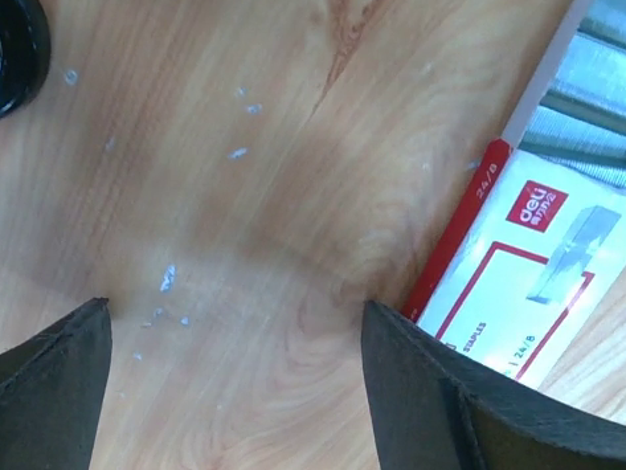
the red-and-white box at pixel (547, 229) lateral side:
Right.
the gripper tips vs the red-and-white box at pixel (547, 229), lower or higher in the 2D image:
Lower.
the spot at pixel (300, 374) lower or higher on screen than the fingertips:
Lower.
